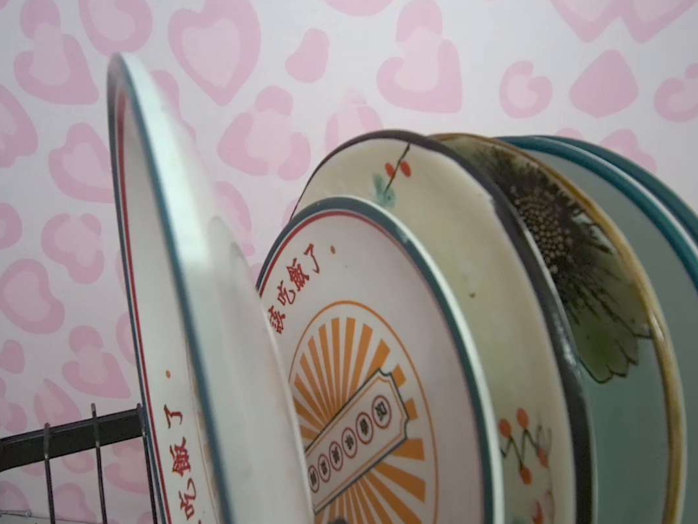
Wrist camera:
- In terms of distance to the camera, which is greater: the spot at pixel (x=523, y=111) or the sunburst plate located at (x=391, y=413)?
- the spot at pixel (x=523, y=111)
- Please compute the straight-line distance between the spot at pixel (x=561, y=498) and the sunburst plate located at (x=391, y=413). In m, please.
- 0.061 meters
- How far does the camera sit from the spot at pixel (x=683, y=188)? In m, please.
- 0.389 meters
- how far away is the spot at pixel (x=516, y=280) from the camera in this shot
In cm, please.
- 11.3 centimeters
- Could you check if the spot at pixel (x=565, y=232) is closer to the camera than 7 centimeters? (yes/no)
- no
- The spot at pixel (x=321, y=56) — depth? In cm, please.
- 35.9 centimeters
